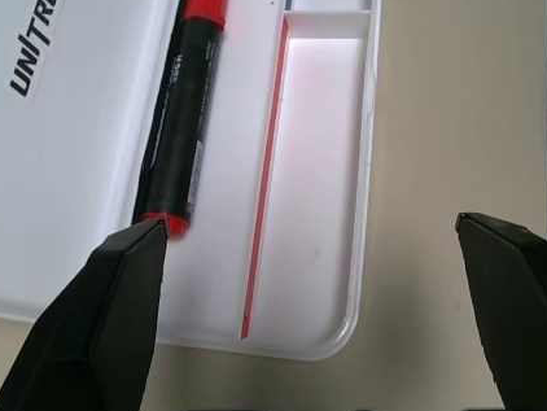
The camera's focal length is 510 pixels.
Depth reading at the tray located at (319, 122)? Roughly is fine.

8 inches

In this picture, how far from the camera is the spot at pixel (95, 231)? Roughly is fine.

7 inches

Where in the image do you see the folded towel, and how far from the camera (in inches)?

no folded towel visible

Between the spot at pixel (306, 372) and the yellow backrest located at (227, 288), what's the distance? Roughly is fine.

no yellow backrest in view

